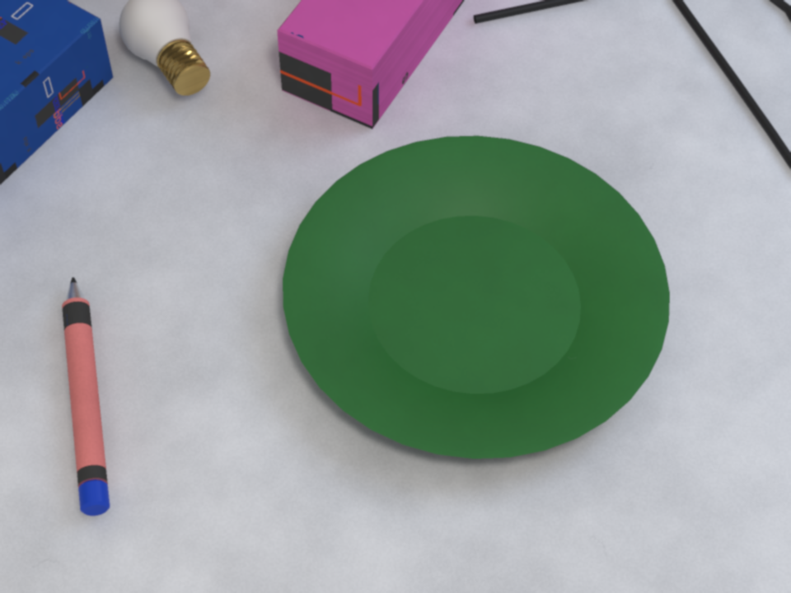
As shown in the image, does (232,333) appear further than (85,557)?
Yes

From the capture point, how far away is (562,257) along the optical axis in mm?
572

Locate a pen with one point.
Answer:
[85,403]

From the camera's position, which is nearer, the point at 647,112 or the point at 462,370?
the point at 462,370

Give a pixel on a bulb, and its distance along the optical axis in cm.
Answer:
(165, 42), 60.6 cm

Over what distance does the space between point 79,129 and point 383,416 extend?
0.617ft

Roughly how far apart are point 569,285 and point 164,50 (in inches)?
7.53

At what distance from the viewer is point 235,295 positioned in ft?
1.857

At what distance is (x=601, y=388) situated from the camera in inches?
20.91

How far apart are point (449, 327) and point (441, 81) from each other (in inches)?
4.90

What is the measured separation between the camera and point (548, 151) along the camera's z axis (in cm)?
58.7

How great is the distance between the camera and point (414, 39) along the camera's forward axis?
24.07 inches

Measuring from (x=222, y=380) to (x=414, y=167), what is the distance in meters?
0.115

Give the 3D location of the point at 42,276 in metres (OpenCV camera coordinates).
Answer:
(-0.135, -0.008, 0.570)

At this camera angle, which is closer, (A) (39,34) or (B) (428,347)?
(B) (428,347)

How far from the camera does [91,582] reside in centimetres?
50.2

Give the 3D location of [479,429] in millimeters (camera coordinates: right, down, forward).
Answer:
(30, 47, 522)

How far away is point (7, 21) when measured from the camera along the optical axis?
59.2 cm

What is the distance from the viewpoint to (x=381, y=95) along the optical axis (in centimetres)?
60.3
